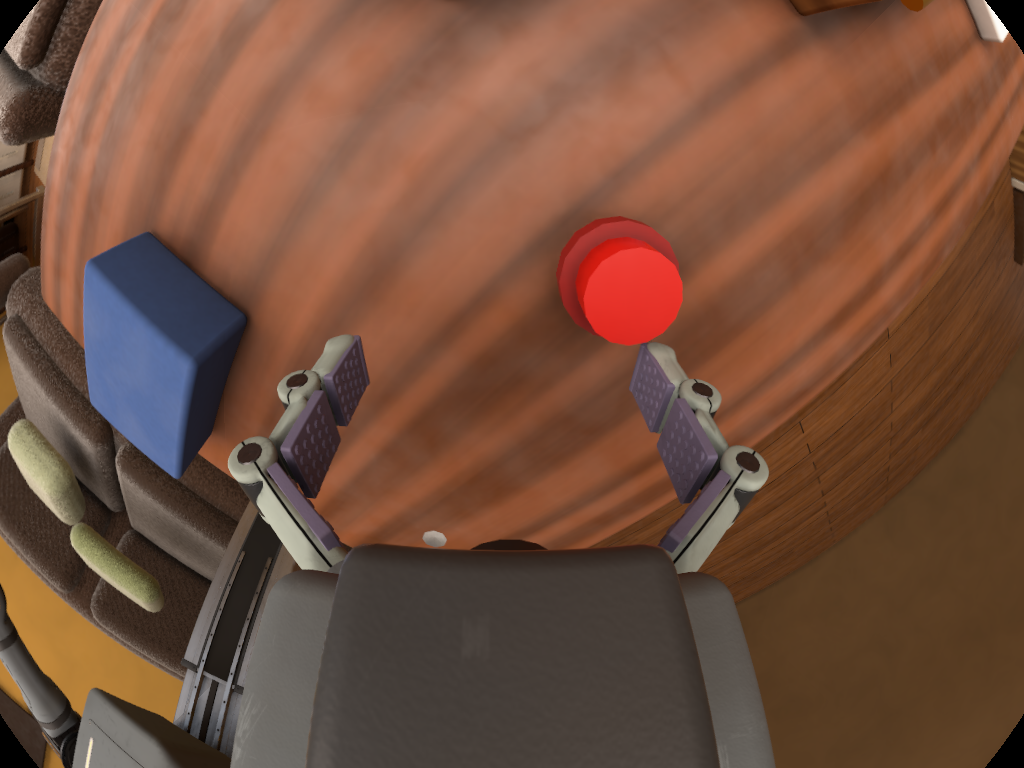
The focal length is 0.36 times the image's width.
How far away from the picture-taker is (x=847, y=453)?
57.66 inches

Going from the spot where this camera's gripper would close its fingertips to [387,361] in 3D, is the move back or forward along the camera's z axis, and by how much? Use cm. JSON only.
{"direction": "forward", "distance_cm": 4.9}

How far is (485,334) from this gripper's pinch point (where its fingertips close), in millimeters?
45

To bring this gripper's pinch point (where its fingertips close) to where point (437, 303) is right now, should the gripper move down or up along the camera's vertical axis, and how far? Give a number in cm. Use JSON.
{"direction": "up", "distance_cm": 3.0}

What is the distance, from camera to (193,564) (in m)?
1.053

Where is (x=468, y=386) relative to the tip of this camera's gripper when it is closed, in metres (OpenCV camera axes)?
(-0.019, 0.010, 0.059)

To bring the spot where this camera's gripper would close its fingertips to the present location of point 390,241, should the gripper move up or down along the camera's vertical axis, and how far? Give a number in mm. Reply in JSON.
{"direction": "up", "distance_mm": 56}

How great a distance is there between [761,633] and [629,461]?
3.799 meters

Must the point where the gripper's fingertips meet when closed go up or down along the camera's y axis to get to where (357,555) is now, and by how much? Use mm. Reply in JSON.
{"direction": "down", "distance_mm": 24}

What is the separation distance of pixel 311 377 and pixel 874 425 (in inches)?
97.45

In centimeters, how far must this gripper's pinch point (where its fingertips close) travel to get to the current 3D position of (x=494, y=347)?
4.7

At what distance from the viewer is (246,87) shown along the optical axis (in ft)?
0.325

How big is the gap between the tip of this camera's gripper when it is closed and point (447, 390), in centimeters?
6.9

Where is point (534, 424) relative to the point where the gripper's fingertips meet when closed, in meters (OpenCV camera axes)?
(0.018, 0.033, 0.076)

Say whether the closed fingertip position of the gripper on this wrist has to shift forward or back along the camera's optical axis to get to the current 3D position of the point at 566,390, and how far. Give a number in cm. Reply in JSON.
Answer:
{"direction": "forward", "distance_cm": 6.2}

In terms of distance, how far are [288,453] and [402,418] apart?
12.9 centimetres

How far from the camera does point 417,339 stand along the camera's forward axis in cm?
18.2

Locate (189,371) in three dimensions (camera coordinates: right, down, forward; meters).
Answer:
(-0.151, -0.006, 0.125)

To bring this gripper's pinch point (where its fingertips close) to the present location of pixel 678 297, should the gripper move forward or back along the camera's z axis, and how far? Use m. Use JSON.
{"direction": "back", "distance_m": 0.024}

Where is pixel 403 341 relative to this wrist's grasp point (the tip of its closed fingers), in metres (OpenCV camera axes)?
(-0.051, -0.013, 0.043)
